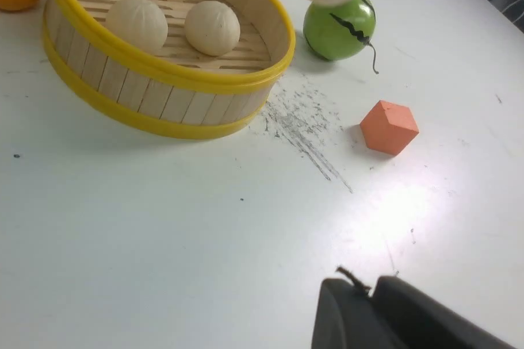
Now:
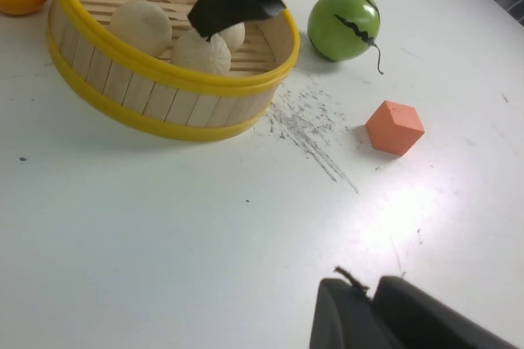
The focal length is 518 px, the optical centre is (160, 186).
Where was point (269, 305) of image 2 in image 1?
[263, 303]
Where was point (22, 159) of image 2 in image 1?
[16, 156]
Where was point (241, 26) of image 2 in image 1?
[236, 24]
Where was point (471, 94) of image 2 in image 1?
[465, 95]
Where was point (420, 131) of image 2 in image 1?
[415, 131]
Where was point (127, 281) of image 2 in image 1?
[121, 279]
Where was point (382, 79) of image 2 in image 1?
[377, 79]
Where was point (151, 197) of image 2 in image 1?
[146, 195]
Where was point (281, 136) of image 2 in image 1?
[276, 135]
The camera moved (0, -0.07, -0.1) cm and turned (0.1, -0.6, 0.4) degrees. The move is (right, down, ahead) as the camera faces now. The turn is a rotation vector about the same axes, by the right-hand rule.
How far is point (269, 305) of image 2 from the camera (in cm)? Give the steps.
Match in image 1: (263, 303)
Lens distortion: small
With the camera's turn undone = (263, 303) rotated by (-0.1, 0.6, -0.4) degrees = (270, 303)
Disparity in y = 303 - 305 = -2 px, too small to triangulate
Estimated depth ~ 36.8 cm
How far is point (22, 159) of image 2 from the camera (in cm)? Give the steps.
Match in image 1: (16, 156)
Lens distortion: small
With the camera's turn undone = (16, 156) rotated by (-0.1, 0.6, -0.4) degrees = (22, 158)
Disparity in y = 158 - 159 = -1 px, too small to triangulate
Estimated depth ~ 38.0 cm
